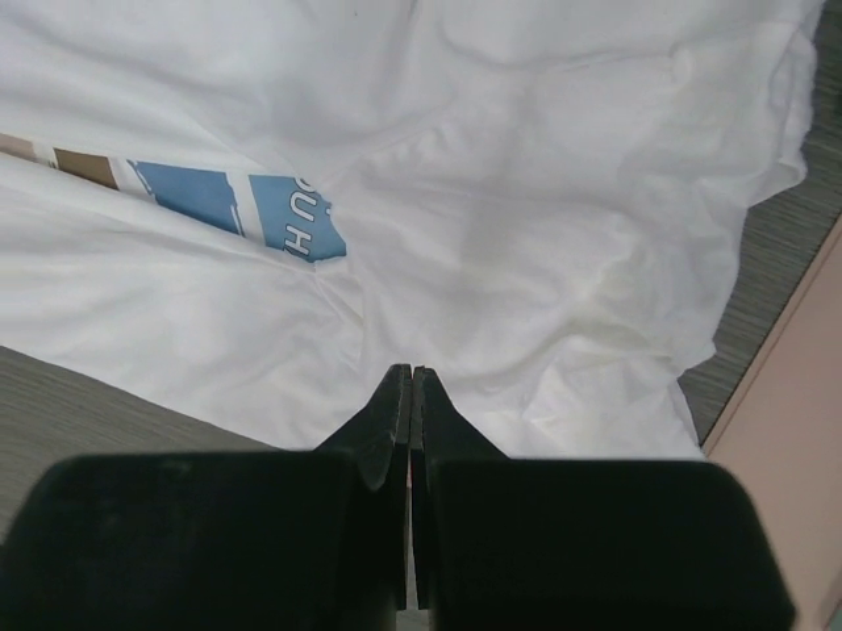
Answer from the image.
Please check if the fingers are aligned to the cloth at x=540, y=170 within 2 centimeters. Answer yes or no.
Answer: No
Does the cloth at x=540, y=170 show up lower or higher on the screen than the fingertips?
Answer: Higher.
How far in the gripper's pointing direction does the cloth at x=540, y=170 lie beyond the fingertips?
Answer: About 8.8 centimeters.
